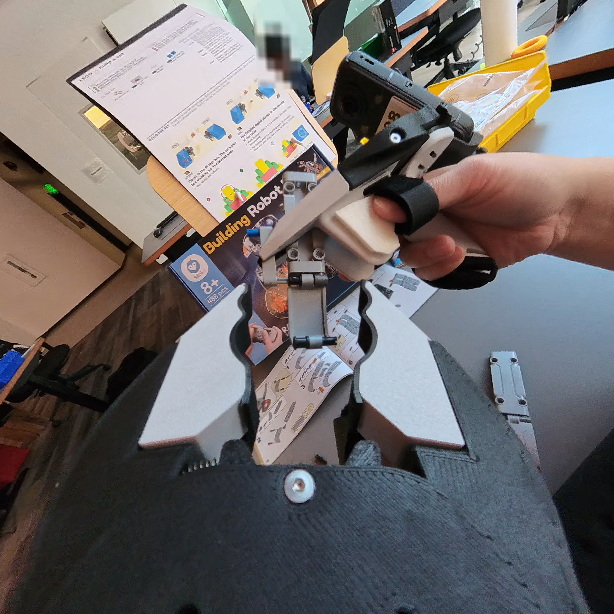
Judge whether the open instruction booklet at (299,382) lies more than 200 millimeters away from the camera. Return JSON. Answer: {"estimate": true}
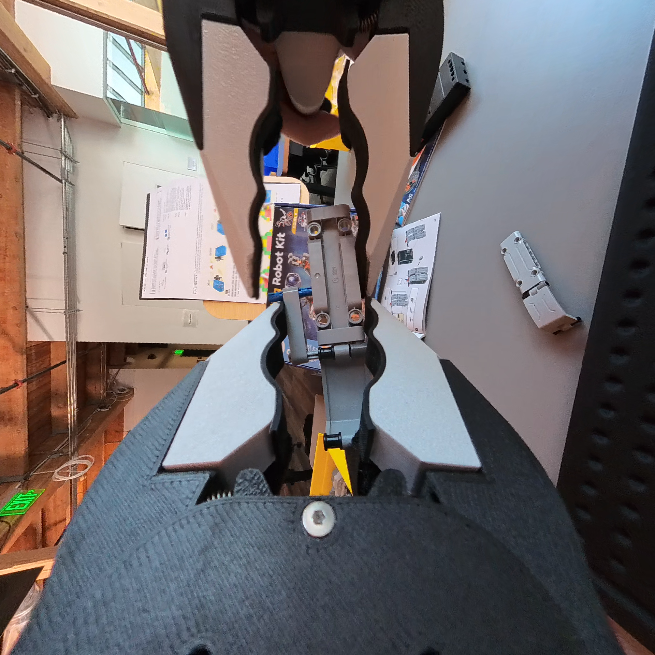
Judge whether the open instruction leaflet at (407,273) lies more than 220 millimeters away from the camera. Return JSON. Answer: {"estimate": true}
